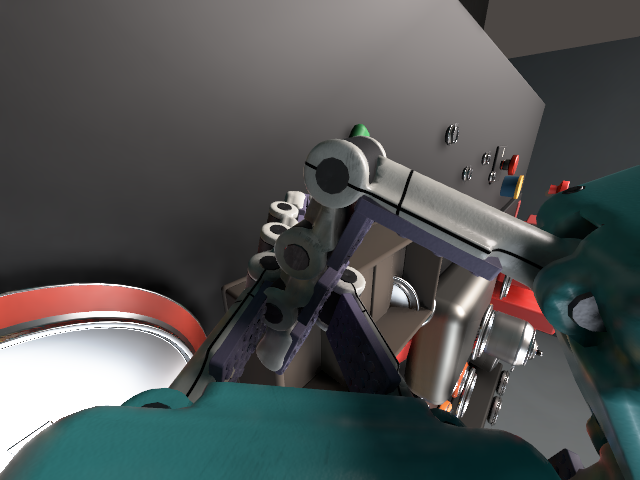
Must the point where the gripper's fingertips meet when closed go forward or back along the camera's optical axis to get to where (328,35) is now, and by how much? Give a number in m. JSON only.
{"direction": "forward", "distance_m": 0.053}

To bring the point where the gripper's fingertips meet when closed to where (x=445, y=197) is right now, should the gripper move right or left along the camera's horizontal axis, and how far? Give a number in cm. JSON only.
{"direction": "right", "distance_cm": 3.7}

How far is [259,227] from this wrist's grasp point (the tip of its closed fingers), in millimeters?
61

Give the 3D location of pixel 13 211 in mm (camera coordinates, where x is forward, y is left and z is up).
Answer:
(105, 125, 12)

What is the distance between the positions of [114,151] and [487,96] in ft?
2.285

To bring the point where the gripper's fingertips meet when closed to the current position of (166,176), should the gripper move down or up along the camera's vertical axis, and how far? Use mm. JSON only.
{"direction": "up", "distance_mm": 25}

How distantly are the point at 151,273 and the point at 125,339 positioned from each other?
0.037 meters

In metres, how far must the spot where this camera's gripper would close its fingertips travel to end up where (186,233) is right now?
0.073

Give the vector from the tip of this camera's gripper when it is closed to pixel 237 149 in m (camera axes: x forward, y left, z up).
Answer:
(0.020, 0.044, 0.049)

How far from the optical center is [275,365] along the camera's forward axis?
0.296ft

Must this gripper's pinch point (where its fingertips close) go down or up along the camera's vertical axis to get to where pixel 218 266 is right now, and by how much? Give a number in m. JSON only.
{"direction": "down", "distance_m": 0.029}

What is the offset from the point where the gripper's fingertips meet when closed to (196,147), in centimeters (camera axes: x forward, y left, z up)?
(0.1, 6.2, 4.4)

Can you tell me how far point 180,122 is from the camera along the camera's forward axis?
141 millimetres

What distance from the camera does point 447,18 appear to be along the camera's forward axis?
34.1cm

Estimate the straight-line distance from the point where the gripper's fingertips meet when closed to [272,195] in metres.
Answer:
0.062

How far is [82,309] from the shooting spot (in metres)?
0.115

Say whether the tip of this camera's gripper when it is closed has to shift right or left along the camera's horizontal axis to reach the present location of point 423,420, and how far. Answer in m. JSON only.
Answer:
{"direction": "right", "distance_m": 0.029}

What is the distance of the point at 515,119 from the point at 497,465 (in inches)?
44.95

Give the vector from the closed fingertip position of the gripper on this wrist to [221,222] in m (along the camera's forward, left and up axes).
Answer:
(0.024, 0.056, 0.002)

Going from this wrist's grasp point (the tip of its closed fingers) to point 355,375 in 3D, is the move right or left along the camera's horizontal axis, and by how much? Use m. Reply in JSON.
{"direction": "right", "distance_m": 0.021}
